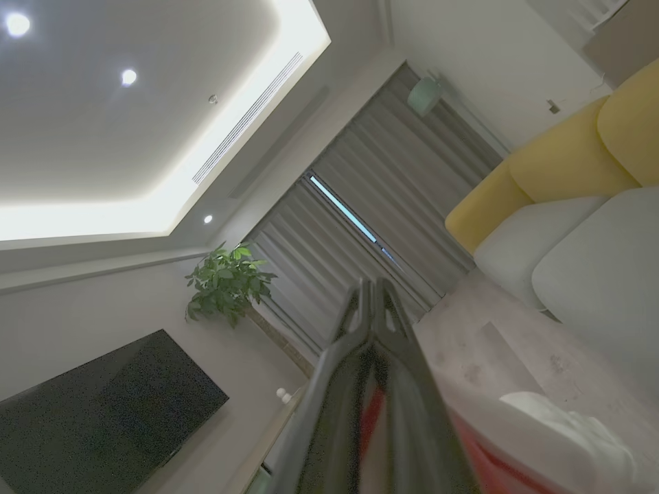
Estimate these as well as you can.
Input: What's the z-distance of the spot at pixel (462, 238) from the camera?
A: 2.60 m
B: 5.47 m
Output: A
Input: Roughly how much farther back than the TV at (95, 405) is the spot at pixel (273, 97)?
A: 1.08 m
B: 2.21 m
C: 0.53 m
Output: A
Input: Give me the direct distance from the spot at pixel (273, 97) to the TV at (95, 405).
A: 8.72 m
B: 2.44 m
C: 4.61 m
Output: B
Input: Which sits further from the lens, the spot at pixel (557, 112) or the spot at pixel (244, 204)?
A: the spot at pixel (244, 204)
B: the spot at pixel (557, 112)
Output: A
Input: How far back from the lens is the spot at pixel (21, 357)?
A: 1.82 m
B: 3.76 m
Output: A
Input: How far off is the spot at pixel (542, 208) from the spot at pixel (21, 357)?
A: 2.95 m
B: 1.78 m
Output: A
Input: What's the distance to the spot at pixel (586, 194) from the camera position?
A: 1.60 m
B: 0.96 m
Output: A
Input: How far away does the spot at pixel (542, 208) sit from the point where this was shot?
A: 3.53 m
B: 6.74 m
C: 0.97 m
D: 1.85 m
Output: D
